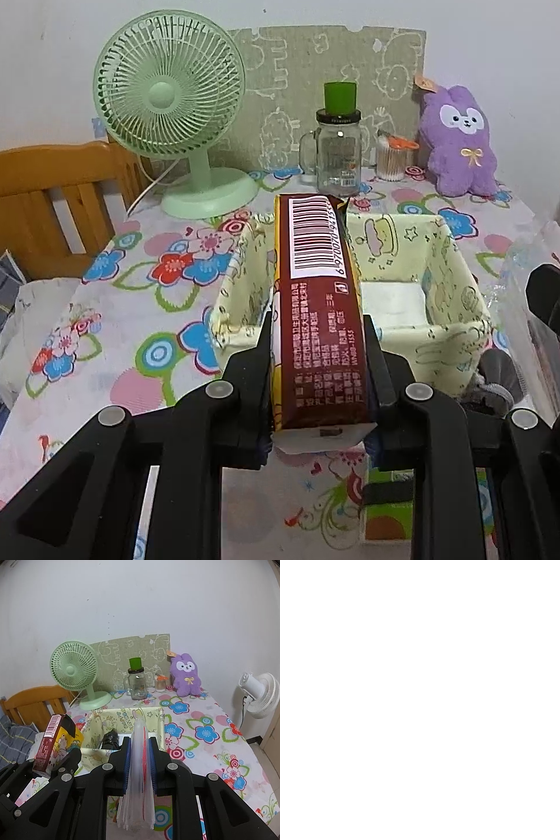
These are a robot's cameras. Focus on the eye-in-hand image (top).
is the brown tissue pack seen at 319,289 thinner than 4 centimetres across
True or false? True
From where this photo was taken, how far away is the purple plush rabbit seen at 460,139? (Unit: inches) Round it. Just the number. 23
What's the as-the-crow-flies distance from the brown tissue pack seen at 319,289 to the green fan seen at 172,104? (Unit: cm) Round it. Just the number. 41
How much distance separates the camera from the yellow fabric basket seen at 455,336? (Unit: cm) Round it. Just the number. 22
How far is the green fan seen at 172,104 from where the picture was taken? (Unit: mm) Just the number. 414
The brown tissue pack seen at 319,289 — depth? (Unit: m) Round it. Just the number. 0.09
